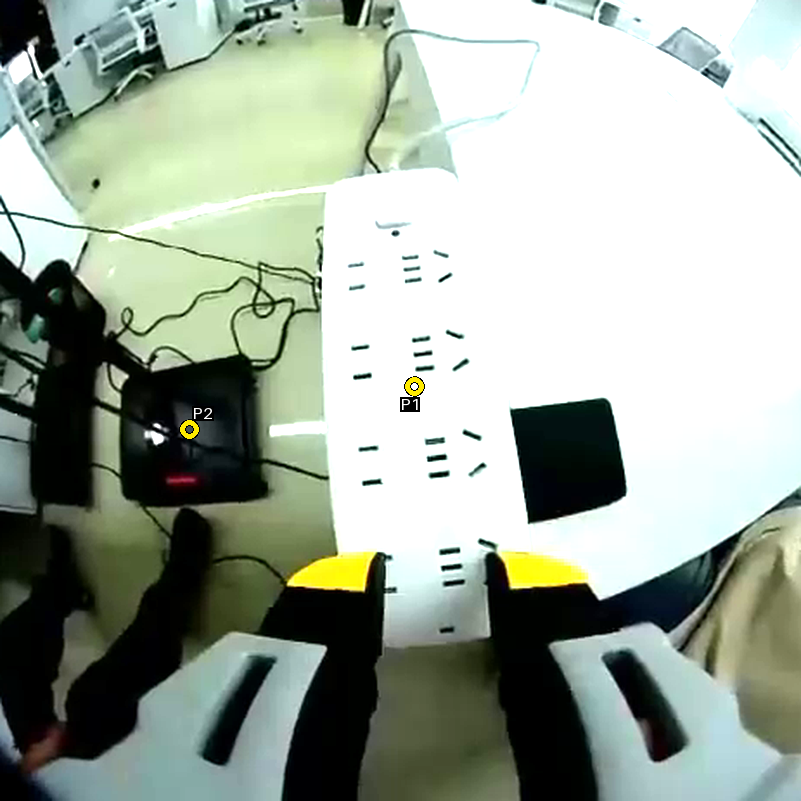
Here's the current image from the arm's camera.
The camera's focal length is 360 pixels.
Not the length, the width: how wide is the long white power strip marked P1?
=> 7.2 cm.
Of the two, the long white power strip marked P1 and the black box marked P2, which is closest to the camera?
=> The long white power strip.
